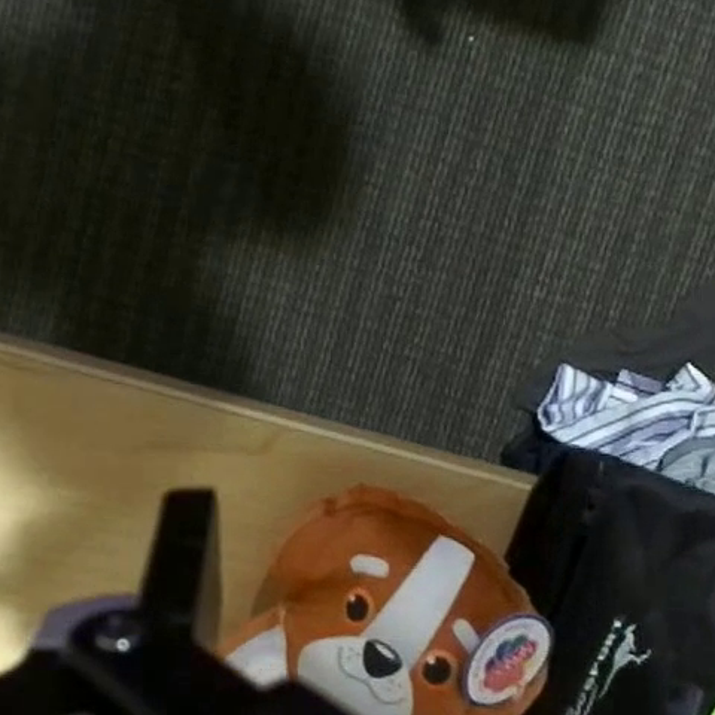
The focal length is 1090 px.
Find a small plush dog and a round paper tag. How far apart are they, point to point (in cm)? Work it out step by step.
Small plush dog: at (399, 623), depth ~ 36.1 cm
Round paper tag: at (511, 653), depth ~ 36.1 cm
Gap in the image plane ~ 3.8 cm
Depth gap = 36.1 - 36.1 = 0.0 cm
Total distance = sqrt(gap in the image plane**2 + depth gap**2) = sqrt(3.8**2 + 0.0**2) = 3.8 cm
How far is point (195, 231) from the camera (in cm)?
116.0
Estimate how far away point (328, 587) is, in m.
0.372
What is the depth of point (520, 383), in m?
1.227
